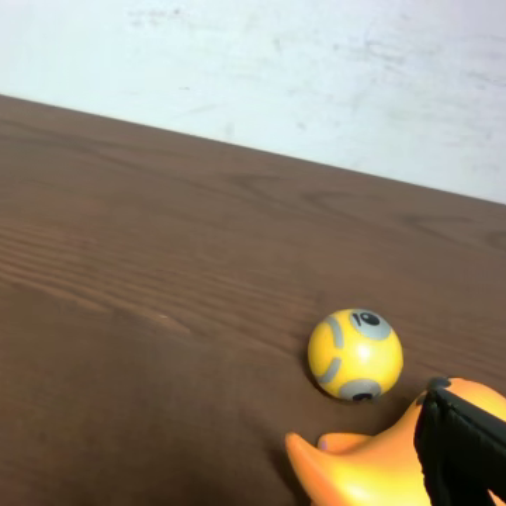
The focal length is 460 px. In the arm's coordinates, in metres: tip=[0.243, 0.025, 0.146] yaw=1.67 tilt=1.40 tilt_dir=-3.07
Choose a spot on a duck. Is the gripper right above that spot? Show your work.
Duck: at (401, 450)
Going straight down, the gripper lands: below the image
Offset right in the image: about 0.116 m
Offset up in the image: about 0.061 m
Image right, in the arm's axes = (cos(yaw), sin(yaw)) = (cos(1.67), sin(1.67)) = (-0.099, 0.995)
Image up, in the arm's axes = (-sin(yaw), cos(yaw)) = (-0.995, -0.099)
Move = offset right * image right + offset up * image up = 0.116 * (-0.099, 0.995) + 0.061 * (-0.995, -0.099) = (-0.072, 0.109) m
Target = tip + move = (0.243, 0.025) + (-0.072, 0.109) = (0.171, 0.134) m
Distance to move = sqrt((-0.072)^2 + 0.109^2) = 0.131 m
Lined up (within 0.02 m)? 0.131 >= 0.02, so no
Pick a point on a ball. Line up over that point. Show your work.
Ball: at (356, 356)
Going straight down, the gripper lands: below the image
Offset right in the image: about 0.116 m
Offset up in the image: about 0.127 m
Image right, in the arm's axes = (cos(yaw), sin(yaw)) = (cos(1.67), sin(1.67)) = (-0.099, 0.995)
Image up, in the arm's axes = (-sin(yaw), cos(yaw)) = (-0.995, -0.099)
Move = offset right * image right + offset up * image up = 0.116 * (-0.099, 0.995) + 0.127 * (-0.995, -0.099) = (-0.138, 0.103) m
Target = tip + move = (0.243, 0.025) + (-0.138, 0.103) = (0.105, 0.128) m
Distance to move = sqrt((-0.138)^2 + 0.103^2) = 0.172 m
Lined up already (within 0.02 m)? 0.172 >= 0.02, so no
